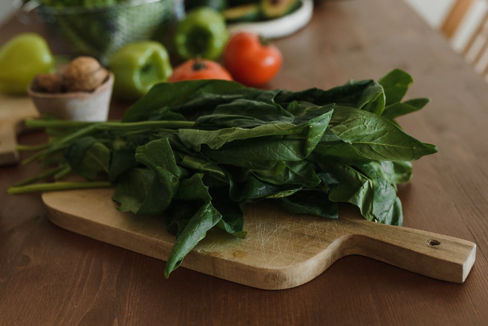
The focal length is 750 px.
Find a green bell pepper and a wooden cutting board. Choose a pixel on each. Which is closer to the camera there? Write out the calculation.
Green bell pepper: at (139, 68), depth ≈ 90.1 cm
Wooden cutting board: at (268, 241), depth ≈ 63.5 cm
Depths: 63.5 < 90.1
Closer to the camera: wooden cutting board
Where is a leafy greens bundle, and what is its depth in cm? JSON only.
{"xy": [243, 154], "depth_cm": 61.9}
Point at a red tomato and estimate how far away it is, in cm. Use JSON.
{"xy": [199, 71], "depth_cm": 85.2}
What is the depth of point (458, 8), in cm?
119.1
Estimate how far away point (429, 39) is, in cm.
103.9
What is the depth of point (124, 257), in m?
0.655
